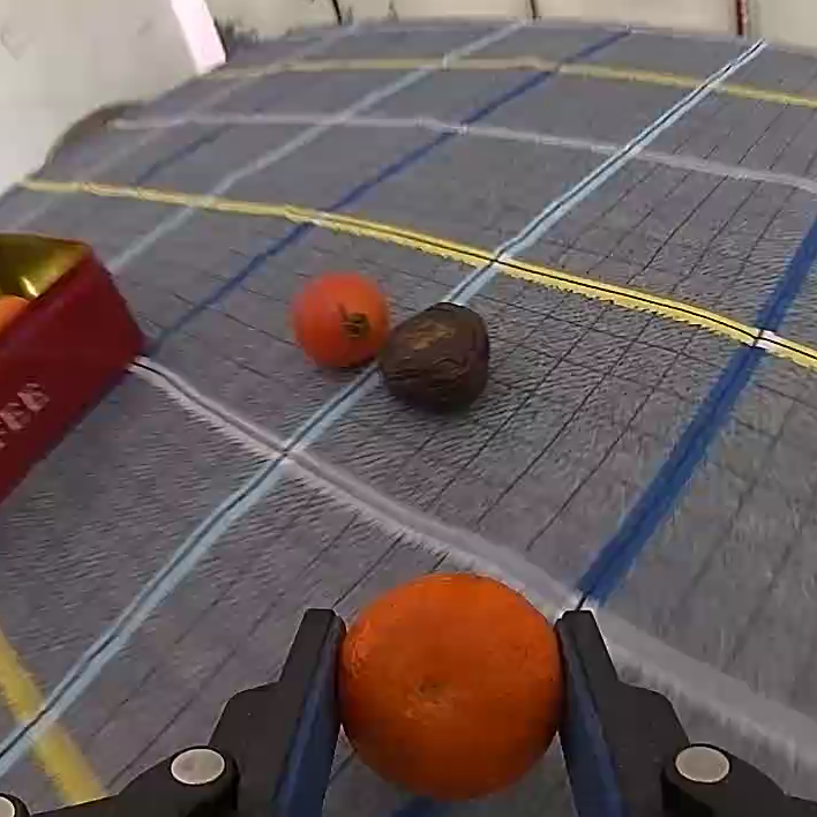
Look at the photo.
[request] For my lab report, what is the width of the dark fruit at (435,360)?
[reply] 32 millimeters
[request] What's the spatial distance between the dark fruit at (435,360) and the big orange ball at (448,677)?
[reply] 114 millimeters
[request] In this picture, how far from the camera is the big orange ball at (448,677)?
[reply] 103 millimeters
